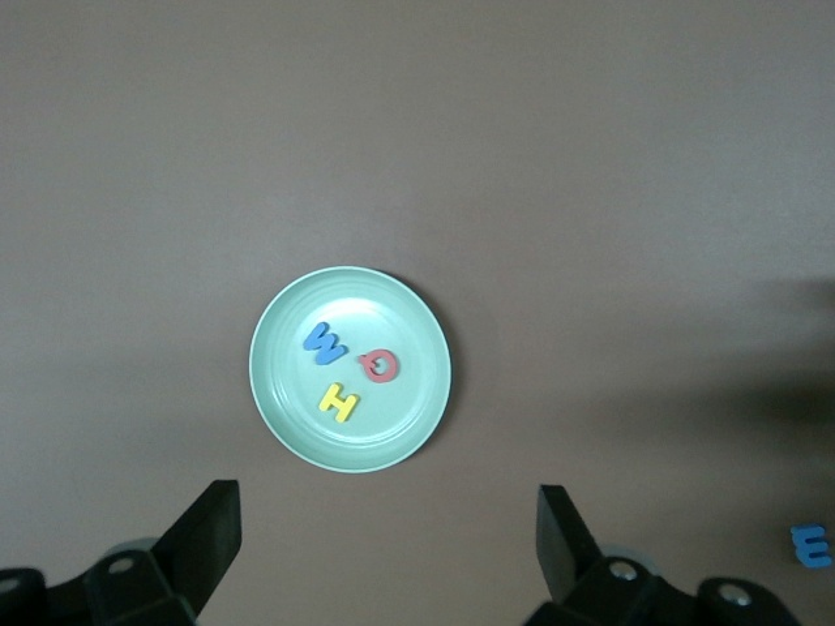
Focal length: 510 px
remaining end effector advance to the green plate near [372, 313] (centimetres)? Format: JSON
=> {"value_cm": 33.7}
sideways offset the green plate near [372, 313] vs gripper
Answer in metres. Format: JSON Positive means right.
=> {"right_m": -0.038}
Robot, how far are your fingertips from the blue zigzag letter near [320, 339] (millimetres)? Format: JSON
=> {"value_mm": 353}
